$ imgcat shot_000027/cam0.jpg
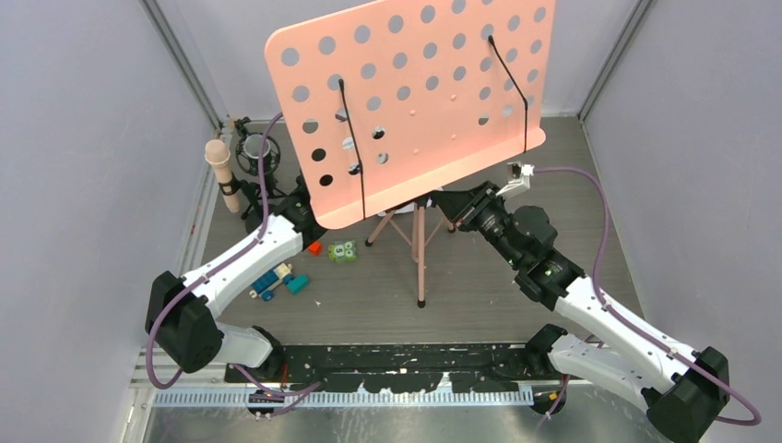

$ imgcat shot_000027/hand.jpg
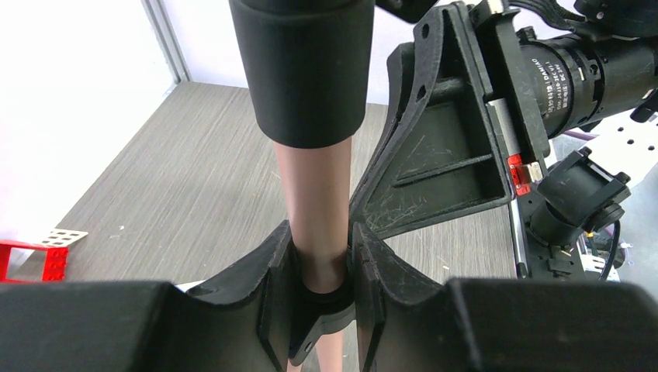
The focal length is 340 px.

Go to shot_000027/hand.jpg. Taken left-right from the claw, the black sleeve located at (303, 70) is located 0.003 m left.
